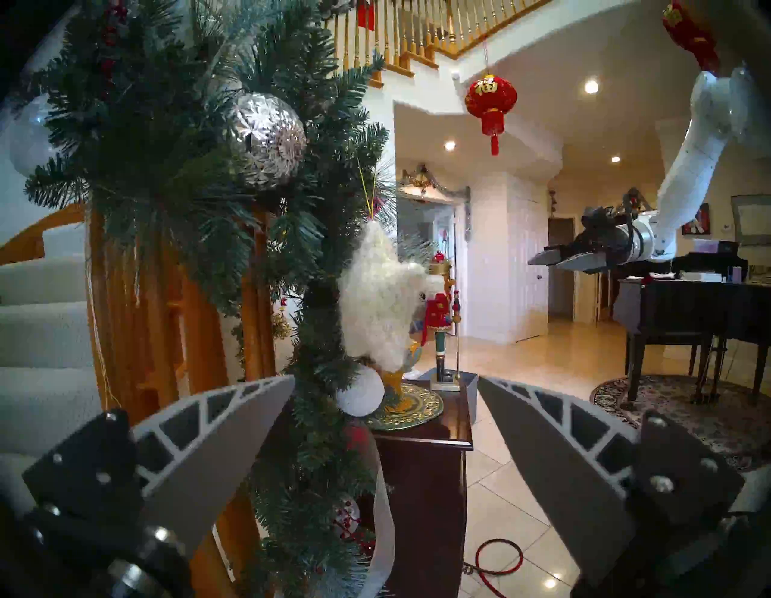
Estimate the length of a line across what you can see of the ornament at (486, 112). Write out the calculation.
Real size ≈ 31.3 cm
Endpoints: (465, 105), (504, 118)
Size in the image = √((504 − 465)² + (118 − 105)²) = 41 px
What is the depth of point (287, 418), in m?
0.314
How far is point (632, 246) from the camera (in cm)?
44.6
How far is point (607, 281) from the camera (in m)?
4.972
